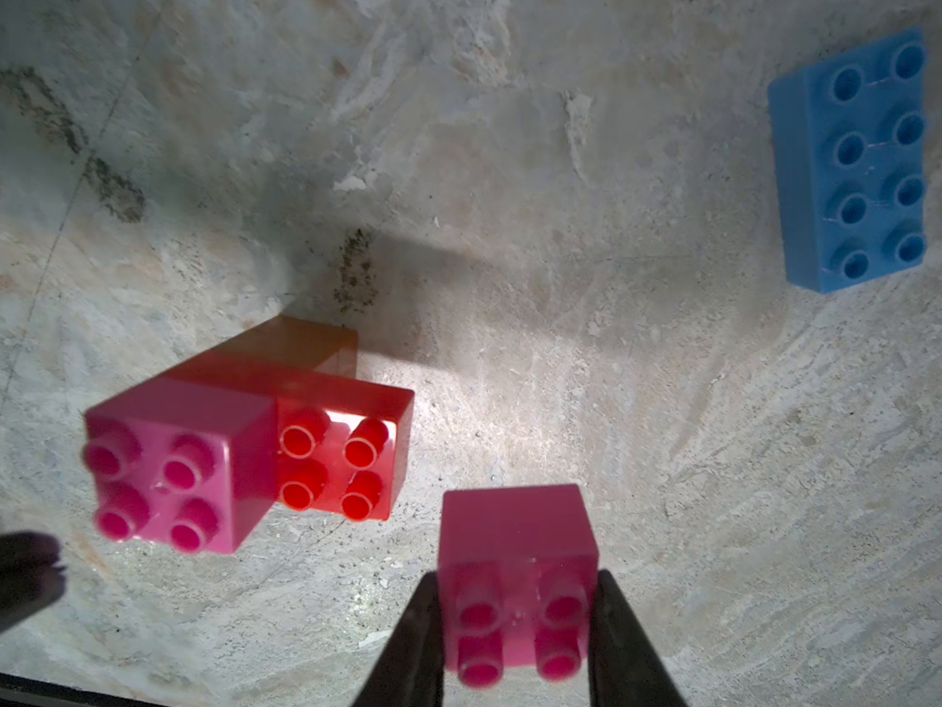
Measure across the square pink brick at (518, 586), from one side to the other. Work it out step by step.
True span ≈ 3.1 cm
Edges: (439, 590), (596, 583)
Apparent span = sqrt((596 - 439)^2 + (590 - 583)^2) = 157 px
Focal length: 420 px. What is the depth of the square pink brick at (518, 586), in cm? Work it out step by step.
Depth = focal length * true span / apparent span = 420 * 3.1 / 157 = 8.3 cm
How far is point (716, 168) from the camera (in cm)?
14.0
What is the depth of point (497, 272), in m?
0.152
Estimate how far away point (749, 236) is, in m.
0.146
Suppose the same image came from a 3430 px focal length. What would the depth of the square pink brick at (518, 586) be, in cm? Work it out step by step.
Depth = focal length * true span / apparent span = 3430 * 3.1 / 157 = 67.7 cm
